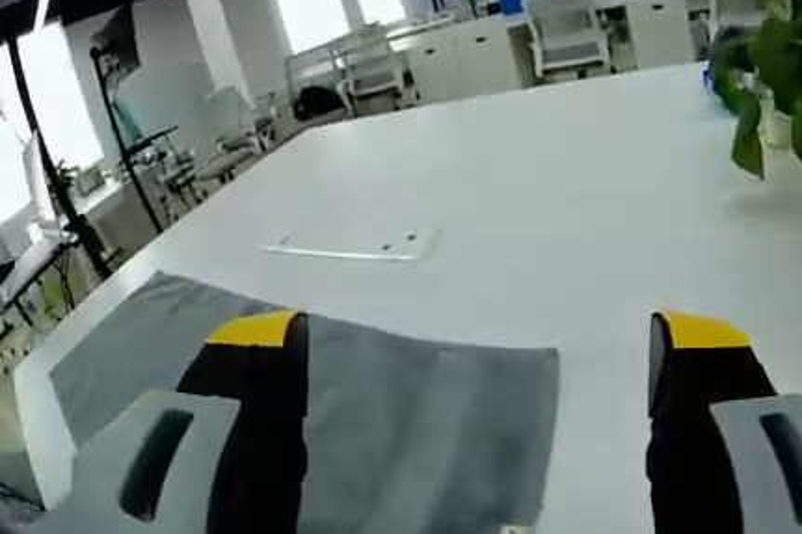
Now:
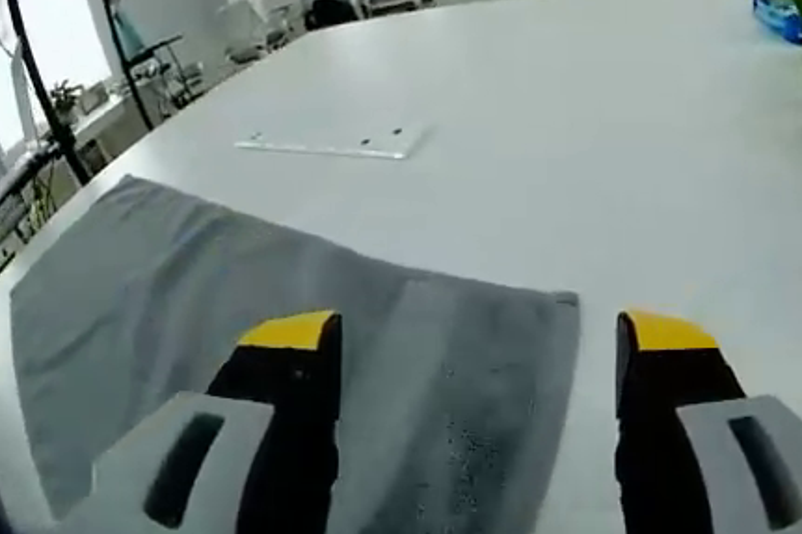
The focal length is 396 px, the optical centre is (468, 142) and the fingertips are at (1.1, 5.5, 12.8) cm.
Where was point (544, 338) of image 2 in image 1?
[536, 384]
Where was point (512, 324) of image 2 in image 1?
[513, 376]
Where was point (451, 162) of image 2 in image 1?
[457, 261]
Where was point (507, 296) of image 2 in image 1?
[508, 356]
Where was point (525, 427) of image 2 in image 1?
[526, 444]
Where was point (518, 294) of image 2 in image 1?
[516, 353]
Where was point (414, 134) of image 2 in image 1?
[426, 241]
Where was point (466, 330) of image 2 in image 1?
[481, 384]
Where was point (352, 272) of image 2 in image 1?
[397, 350]
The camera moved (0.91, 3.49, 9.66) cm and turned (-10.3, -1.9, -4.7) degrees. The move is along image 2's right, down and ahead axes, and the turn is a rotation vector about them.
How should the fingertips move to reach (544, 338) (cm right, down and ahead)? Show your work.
Match in image 1: (536, 384)
Lens distortion: too large to triangulate
Depth by eye ≈ 17.0 cm
Right of the camera ≈ 3.6 cm
Down from the camera ≈ 9.4 cm
From the fingertips = (right, down, depth) - fingertips = (3.6, 9.4, 17.0) - (1.1, 5.5, 12.8) = (2.5, 3.9, 4.2) cm
Between the fingers? no
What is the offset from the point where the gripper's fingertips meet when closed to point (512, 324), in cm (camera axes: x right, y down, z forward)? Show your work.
Match in image 1: (513, 376)
Lens distortion: too large to triangulate
Depth by eye ≈ 18.1 cm
Right of the camera ≈ 2.2 cm
Down from the camera ≈ 9.0 cm
From the fingertips = (right, down, depth) - fingertips = (2.2, 9.0, 18.1) - (1.1, 5.5, 12.8) = (1.1, 3.5, 5.3) cm
Between the fingers? no
